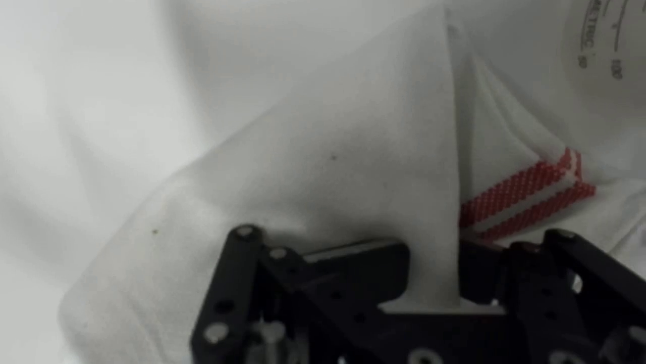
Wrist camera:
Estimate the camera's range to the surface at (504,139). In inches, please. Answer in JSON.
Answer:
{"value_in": 5.6}
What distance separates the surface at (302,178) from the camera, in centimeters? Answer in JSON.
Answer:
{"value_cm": 14.0}
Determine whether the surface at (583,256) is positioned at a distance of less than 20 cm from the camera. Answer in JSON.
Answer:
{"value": true}
